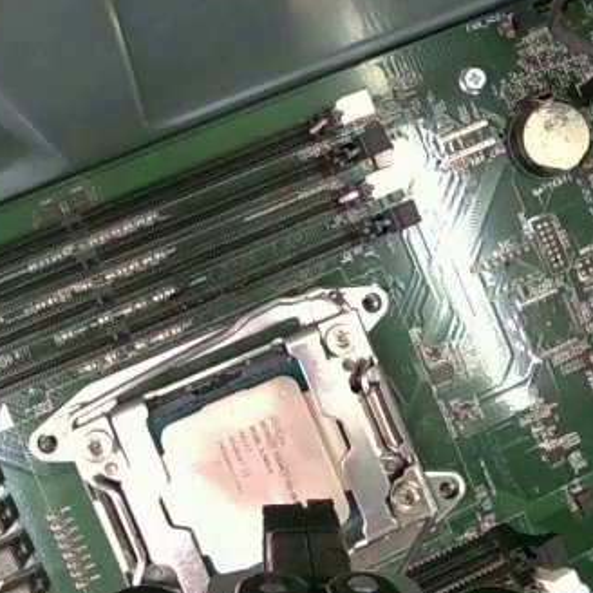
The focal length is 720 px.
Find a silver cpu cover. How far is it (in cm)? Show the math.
Location: (306, 425)
Opposite edges: (104, 522), (397, 403)
Size in the image = sqrt((397 - 104)^2 + (522 - 403)^2) = 316 px
Actual size ≈ 8.3 cm
Depth = focal length * actual size / size in the image = 720 * 8.3 / 316 = 18.9 cm
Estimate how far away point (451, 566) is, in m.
0.194
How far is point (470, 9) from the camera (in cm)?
19.6
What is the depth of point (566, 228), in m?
0.205
